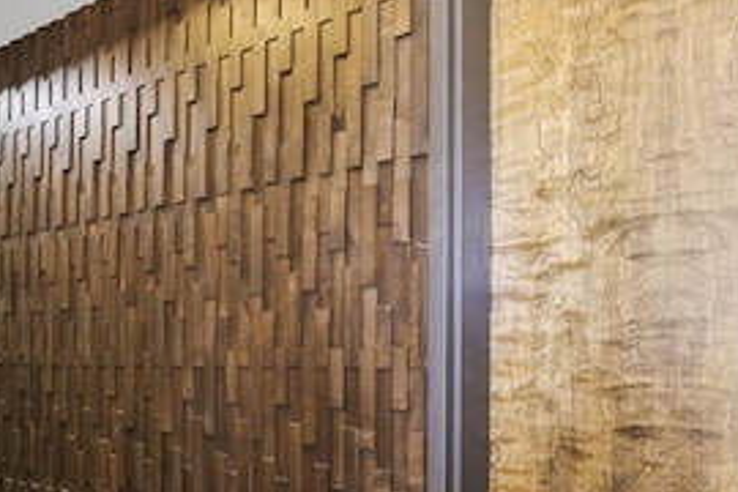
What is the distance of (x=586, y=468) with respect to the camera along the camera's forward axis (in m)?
1.69

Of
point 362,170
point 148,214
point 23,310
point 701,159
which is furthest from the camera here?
point 23,310

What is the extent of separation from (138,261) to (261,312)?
651mm

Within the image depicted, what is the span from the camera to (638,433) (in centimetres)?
163

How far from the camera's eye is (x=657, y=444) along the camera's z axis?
5.25ft

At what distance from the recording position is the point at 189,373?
2396 millimetres

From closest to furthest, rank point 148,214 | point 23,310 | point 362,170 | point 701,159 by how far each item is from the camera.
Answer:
point 701,159 < point 362,170 < point 148,214 < point 23,310

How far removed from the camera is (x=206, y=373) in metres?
2.34

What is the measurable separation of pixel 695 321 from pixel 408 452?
74 cm

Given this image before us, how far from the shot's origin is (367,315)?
6.37 feet

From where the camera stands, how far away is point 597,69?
181cm

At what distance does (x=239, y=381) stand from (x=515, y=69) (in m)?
1.17

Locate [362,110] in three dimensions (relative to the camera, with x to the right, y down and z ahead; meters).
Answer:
(-0.01, -0.34, 2.04)

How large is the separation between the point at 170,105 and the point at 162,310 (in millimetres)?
666

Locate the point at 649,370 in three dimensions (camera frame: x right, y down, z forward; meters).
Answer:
(0.64, 0.28, 1.64)

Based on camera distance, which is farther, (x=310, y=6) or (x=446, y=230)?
(x=310, y=6)

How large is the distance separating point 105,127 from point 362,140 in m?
1.23

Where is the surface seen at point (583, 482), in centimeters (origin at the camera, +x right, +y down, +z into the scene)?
(51, 56, 169)

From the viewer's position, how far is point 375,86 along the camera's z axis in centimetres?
202

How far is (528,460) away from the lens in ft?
5.85

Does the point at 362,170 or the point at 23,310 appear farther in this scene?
the point at 23,310

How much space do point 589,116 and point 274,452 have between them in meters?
1.23
